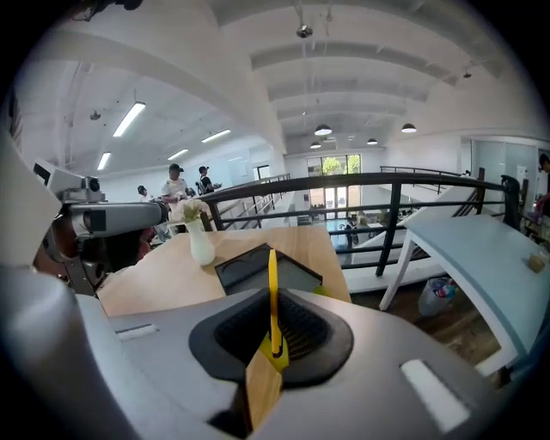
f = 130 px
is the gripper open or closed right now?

it looks closed, with its fingers together around something thin and yellow.

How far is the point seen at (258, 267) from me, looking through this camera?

Approximately 35.8 centimetres.

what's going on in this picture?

a wide fisheye view from a robot's wrist shows a wooden table with a white vase of flowers and a dark tray-like item, next to a black railing in a bright white building with a few people in the background.

